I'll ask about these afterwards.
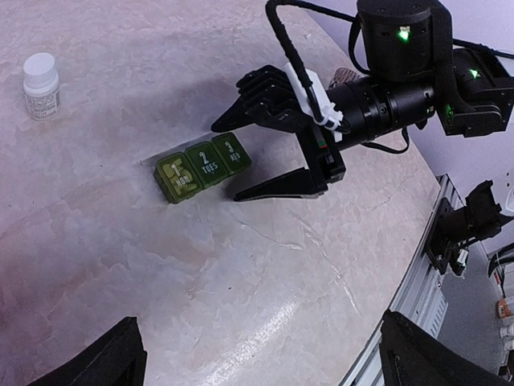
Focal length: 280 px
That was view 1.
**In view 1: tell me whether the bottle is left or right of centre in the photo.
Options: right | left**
left

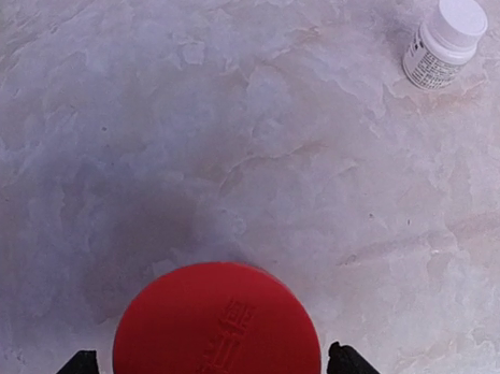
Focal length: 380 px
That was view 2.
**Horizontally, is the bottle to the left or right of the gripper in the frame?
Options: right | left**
right

